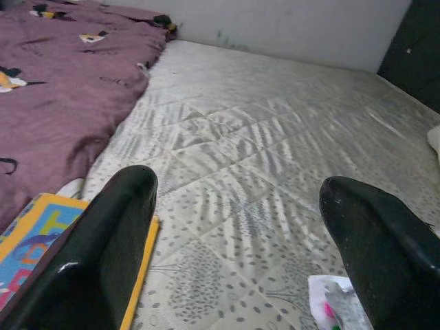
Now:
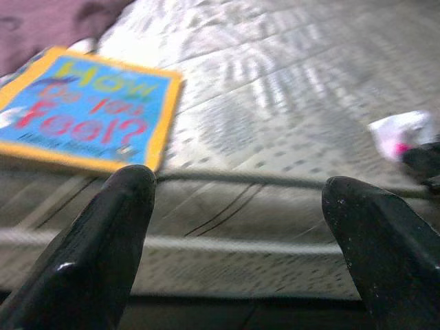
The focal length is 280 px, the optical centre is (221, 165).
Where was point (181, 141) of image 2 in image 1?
[149, 307]
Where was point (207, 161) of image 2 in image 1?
out of view
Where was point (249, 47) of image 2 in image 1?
[227, 173]
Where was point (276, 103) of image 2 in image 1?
[244, 249]
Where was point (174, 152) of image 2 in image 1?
[141, 322]
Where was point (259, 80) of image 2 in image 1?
[232, 218]
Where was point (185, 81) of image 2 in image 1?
[162, 222]
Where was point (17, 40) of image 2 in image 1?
[11, 192]
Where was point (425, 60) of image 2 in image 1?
[388, 179]
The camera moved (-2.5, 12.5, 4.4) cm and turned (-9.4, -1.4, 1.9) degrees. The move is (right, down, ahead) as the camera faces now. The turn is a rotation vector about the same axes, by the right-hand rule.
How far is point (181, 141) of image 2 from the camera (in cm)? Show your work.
Match in image 1: (149, 307)
Lens distortion: small
With the camera's turn undone = (149, 307) rotated by (9.4, 1.4, -1.9) degrees = (164, 255)
Parallax in y = 255 - 141 = 114 px
Pixels from centre = 255 - 165 = 90 px
Depth = (focal length * move down - pixels from centre * move ahead) / parallax = (280 * 12.5 - 90 * 4.4) / 114 = (3500 - 396) / 114 = 3104 / 114 = 27.2 cm
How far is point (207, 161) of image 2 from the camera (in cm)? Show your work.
Match in image 1: out of view, so can't triangulate
Estimated depth ~ 25.9 cm
